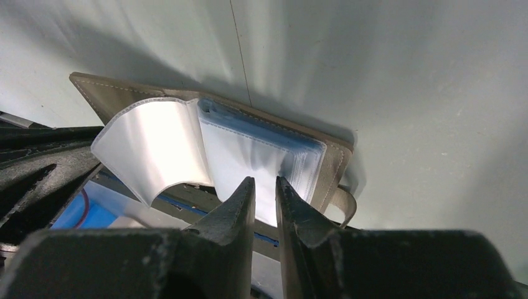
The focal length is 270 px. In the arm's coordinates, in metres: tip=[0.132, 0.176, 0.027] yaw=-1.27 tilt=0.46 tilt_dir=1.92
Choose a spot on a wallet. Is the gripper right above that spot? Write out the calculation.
Wallet: at (179, 124)
Spot straight below the gripper: (267, 176)
Gap right in the picture ≈ -0.054 m
Gap up in the picture ≈ 0.020 m
Picture right, in the arm's axes = (cos(yaw), sin(yaw)) = (cos(-1.27), sin(-1.27)) = (0.296, -0.955)
Picture up, in the arm's axes = (-sin(yaw), cos(yaw)) = (0.955, 0.296)
Move = gap right * picture right + gap up * picture up = -0.054 * (0.296, -0.955) + 0.020 * (0.955, 0.296) = (0.003, 0.057) m
Goal = tip + move = (0.132, 0.176) + (0.003, 0.057) = (0.135, 0.233) m
Distance to move = sqrt(0.003^2 + 0.057^2) = 0.057 m
Lined up (within 0.02 m)? 0.057 >= 0.02, so no
